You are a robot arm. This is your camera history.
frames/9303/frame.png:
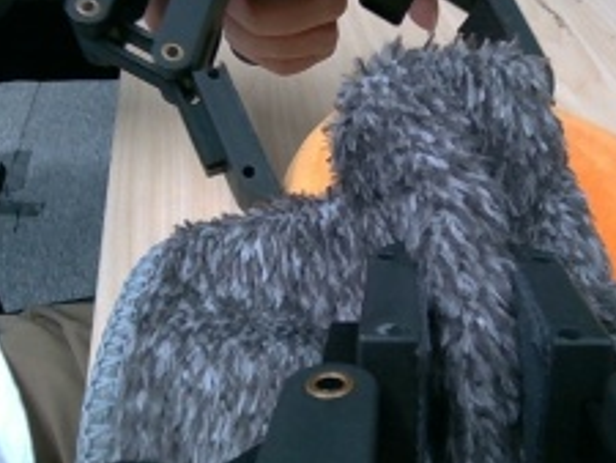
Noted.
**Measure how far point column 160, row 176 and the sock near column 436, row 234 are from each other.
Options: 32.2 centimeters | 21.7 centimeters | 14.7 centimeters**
21.7 centimeters

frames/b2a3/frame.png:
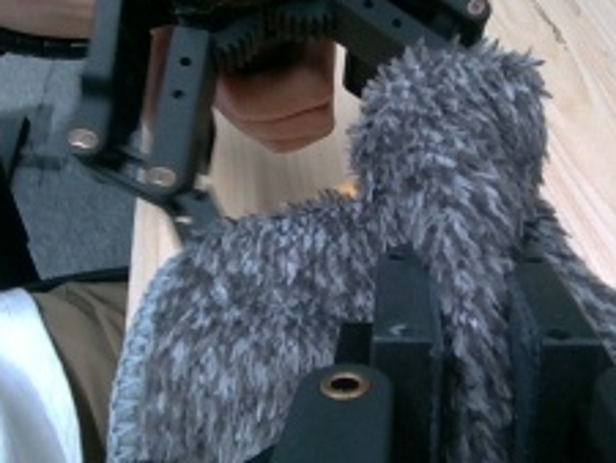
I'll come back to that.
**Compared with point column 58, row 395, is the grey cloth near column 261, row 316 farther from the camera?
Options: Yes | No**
No

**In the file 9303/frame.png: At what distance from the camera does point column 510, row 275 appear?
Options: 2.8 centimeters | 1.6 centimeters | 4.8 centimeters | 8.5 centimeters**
8.5 centimeters

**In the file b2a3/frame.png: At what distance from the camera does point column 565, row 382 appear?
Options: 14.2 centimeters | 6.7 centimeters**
6.7 centimeters

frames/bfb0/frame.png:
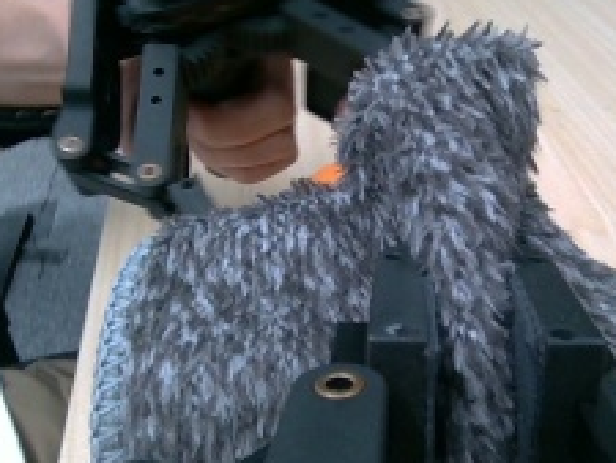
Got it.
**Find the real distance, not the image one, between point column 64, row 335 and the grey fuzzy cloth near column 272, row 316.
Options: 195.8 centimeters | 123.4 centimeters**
123.4 centimeters

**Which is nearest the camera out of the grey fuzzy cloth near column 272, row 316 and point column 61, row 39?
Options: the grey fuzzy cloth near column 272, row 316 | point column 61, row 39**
the grey fuzzy cloth near column 272, row 316

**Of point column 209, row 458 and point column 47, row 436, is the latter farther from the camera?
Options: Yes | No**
Yes

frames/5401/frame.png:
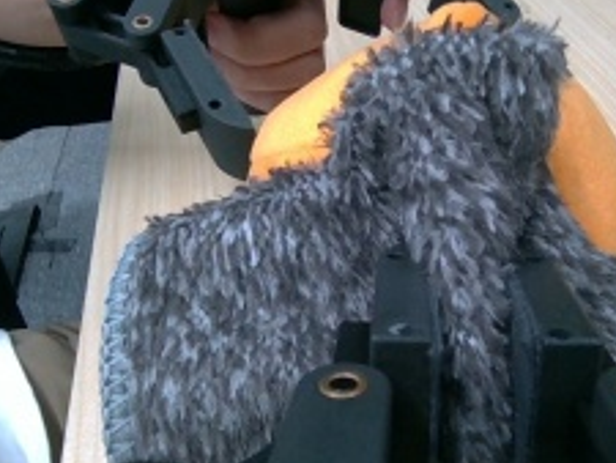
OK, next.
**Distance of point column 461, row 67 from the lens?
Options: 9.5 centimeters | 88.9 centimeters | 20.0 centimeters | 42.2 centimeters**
9.5 centimeters

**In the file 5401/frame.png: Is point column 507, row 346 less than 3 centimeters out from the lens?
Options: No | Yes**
No

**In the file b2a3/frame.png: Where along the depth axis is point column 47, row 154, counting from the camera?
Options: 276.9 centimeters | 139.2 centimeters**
139.2 centimeters

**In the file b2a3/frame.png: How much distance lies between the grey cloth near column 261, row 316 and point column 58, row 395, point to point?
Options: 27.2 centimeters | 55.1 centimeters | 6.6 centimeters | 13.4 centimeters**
27.2 centimeters

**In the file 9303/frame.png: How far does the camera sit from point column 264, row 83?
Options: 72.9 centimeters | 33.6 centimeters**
33.6 centimeters

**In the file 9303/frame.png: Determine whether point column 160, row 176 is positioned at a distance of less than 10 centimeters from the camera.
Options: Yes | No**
No

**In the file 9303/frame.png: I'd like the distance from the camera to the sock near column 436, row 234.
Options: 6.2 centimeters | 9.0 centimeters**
9.0 centimeters

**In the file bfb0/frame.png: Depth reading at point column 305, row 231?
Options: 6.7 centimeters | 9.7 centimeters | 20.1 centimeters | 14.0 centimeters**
9.7 centimeters

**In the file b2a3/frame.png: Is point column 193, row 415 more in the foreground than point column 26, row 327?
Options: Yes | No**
Yes

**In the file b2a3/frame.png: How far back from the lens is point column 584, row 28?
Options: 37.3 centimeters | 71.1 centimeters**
37.3 centimeters

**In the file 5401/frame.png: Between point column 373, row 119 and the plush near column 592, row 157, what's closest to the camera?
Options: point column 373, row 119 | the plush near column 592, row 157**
point column 373, row 119

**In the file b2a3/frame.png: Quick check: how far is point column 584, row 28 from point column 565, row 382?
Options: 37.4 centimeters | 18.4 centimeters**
37.4 centimeters

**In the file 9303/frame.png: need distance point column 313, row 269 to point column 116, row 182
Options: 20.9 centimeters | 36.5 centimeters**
20.9 centimeters

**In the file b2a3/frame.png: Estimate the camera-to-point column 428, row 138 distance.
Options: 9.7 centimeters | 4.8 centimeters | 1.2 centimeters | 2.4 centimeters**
9.7 centimeters

